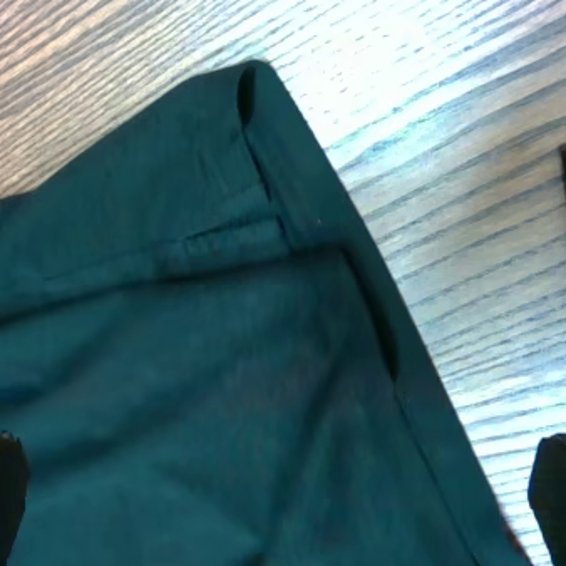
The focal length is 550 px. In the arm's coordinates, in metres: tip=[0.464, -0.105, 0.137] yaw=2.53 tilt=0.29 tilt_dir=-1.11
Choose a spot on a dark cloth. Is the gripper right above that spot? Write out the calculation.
Dark cloth: at (146, 315)
Going straight down, the gripper lands at: (367, 253)
Error right in the picture ≈ -0.103 m
Error up in the picture ≈ -0.038 m
Picture right, in the arm's axes = (cos(yaw), sin(yaw)) = (cos(2.53), sin(2.53)) = (-0.819, 0.574)
Picture up, in the arm's axes = (-sin(yaw), cos(yaw)) = (-0.574, -0.819)
Move = error right * picture right + error up * picture up = -0.103 * (-0.819, 0.574) + (-0.038) * (-0.574, -0.819) = (0.106, -0.028) m
New position = tip + move = (0.464, -0.105) + (0.106, -0.028) = (0.570, -0.133) m
Distance to move = sqrt(0.106^2 + (-0.028)^2) = 0.110 m
Lined up (within 0.02 m)? 0.110 >= 0.02, so no
